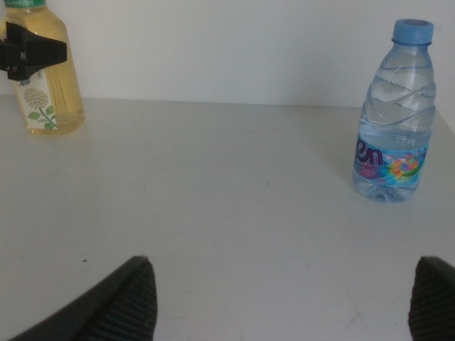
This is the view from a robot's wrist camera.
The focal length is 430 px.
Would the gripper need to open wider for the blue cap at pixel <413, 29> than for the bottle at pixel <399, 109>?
no
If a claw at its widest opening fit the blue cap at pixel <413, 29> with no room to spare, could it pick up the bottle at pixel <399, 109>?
no
